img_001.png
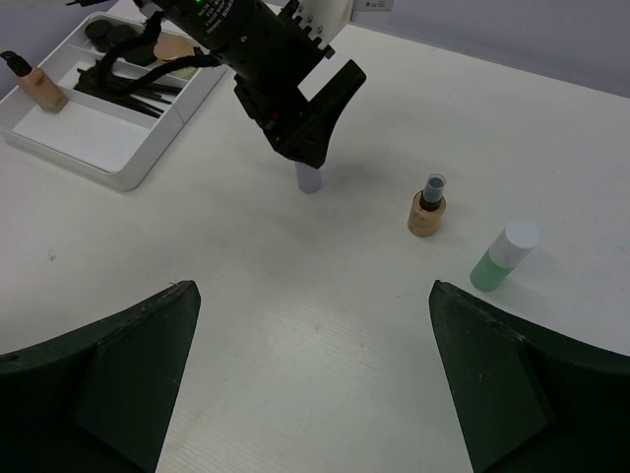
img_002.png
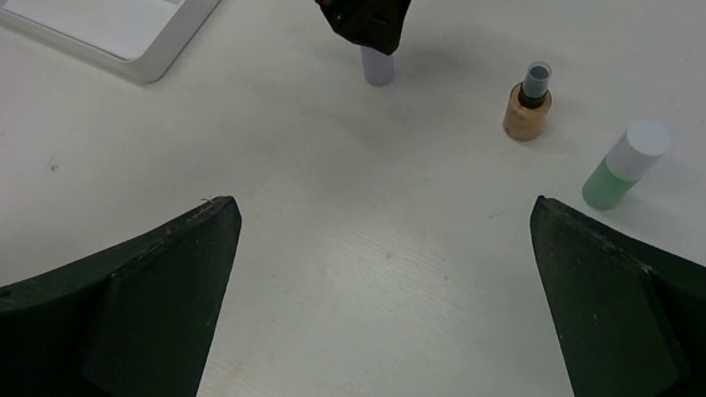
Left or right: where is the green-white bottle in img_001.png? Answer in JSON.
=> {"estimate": "right"}
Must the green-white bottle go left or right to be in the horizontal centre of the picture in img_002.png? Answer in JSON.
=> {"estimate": "left"}
